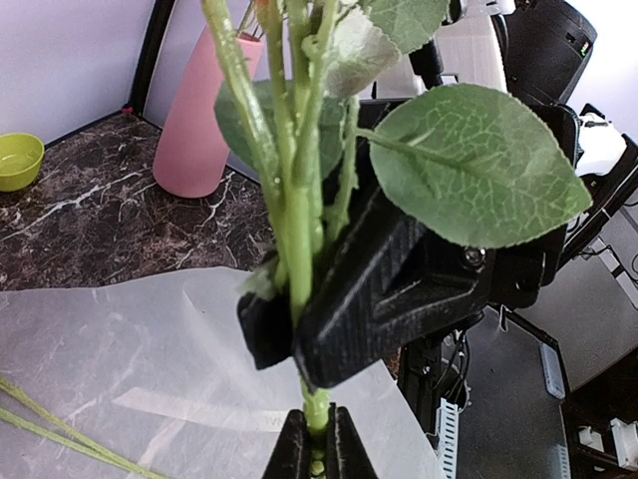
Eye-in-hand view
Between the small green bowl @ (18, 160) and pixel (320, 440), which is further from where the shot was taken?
The small green bowl @ (18, 160)
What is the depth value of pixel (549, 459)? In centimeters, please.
Roughly 46.4cm
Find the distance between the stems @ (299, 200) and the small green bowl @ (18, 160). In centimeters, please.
Roughly 58.3cm
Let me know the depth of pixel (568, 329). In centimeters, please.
Roughly 81.9cm
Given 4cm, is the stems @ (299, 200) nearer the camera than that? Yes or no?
No
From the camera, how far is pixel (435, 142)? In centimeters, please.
Roughly 7.0cm
